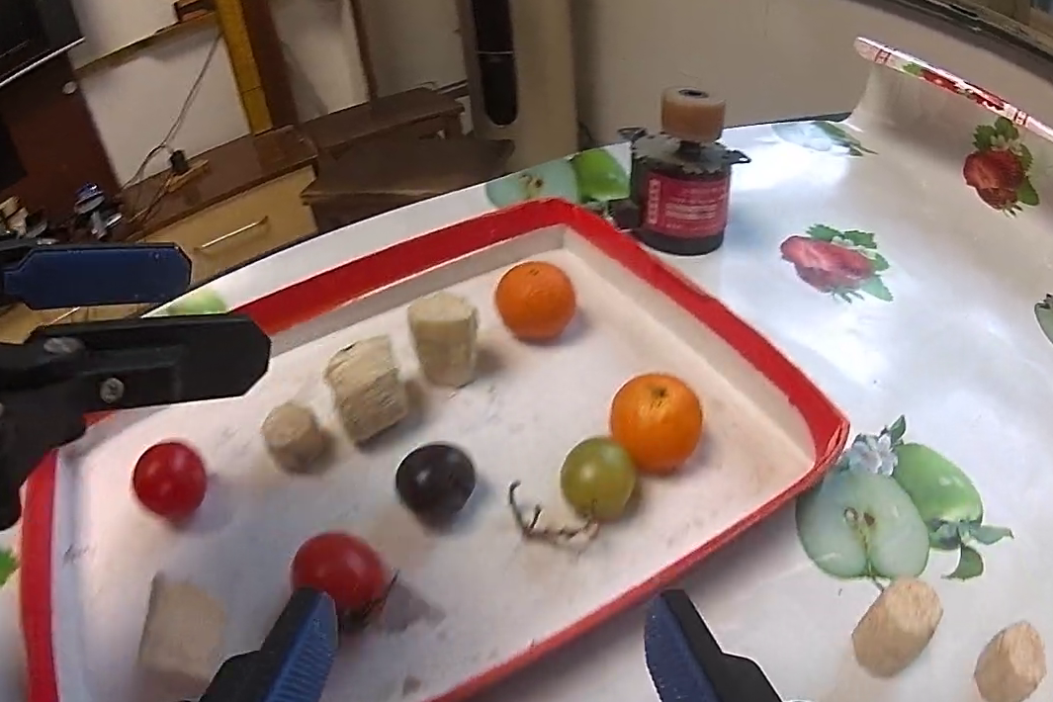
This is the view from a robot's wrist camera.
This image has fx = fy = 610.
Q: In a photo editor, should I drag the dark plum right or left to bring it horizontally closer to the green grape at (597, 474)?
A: right
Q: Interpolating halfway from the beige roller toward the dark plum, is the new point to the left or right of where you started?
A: left
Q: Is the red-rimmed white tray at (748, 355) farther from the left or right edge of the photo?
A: left
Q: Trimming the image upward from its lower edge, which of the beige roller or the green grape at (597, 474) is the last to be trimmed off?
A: the beige roller
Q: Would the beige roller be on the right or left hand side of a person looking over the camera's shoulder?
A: right
